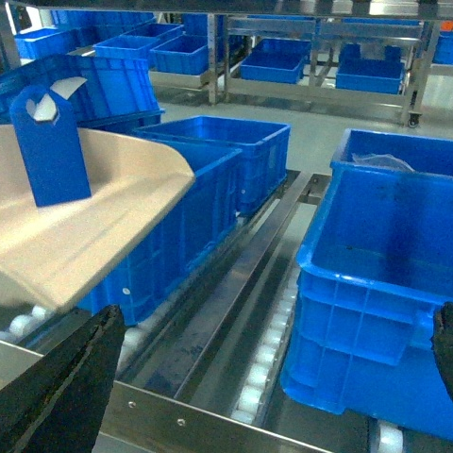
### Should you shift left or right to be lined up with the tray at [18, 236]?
Pretty sure it's left.

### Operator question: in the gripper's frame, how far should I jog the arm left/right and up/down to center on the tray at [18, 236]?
It's 0.210 m left and 0.099 m down.

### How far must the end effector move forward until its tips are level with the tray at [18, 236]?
It's 0.208 m.

